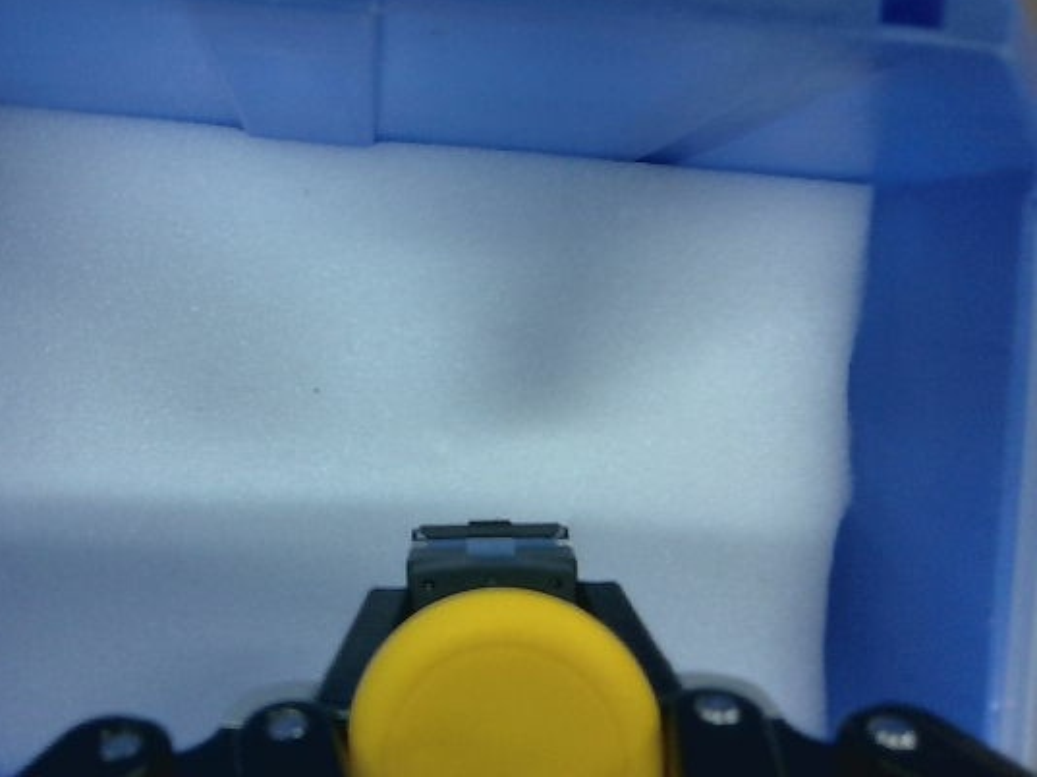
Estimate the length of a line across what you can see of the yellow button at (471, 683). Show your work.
Physical span ≈ 3.9 cm
Opposite edges: (362, 683), (647, 683)
Span in the image = 647 - 362 = 285 px
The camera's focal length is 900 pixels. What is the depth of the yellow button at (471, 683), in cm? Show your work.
Distance = focal length × physical span / span in the image = 900 × 3.9 / 285 = 12.3 cm
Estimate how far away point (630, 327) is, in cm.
25.1
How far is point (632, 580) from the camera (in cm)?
25.4
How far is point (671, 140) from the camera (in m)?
0.219
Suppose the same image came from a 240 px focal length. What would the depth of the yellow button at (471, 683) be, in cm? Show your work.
Distance = focal length × physical span / span in the image = 240 × 3.9 / 285 = 3.3 cm
